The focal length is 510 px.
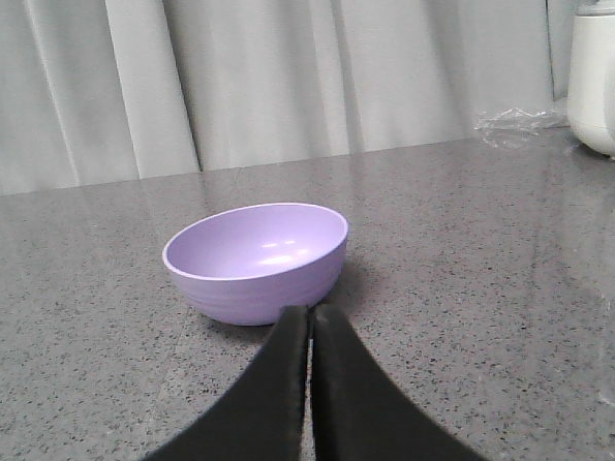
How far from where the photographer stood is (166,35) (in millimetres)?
734

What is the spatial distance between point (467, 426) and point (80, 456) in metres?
0.201

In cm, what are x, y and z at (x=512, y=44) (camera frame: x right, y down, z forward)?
(30.6, -27.8, 76.7)

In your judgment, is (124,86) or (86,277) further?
(124,86)

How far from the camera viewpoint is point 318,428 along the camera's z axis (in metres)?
0.099

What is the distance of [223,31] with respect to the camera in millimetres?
754

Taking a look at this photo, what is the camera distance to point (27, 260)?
0.550 meters

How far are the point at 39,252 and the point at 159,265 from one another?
0.538 feet

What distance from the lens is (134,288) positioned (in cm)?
45.4

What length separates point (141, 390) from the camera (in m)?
0.323

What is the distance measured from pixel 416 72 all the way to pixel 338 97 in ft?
0.396

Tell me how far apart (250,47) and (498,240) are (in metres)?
0.479

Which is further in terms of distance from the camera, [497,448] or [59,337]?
[59,337]

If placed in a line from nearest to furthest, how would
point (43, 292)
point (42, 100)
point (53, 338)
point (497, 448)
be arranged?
point (497, 448) → point (53, 338) → point (43, 292) → point (42, 100)

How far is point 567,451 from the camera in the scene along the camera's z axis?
0.794ft

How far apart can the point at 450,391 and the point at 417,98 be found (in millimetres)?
582

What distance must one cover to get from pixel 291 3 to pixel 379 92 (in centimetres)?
18.3

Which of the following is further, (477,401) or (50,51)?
(50,51)

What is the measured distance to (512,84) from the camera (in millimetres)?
793

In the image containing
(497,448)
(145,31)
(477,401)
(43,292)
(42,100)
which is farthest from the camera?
(42,100)

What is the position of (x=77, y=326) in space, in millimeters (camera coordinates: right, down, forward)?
(-178, 74, 407)

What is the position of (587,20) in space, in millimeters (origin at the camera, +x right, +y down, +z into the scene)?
(315, -238, 577)

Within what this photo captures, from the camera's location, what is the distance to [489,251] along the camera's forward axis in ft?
1.434
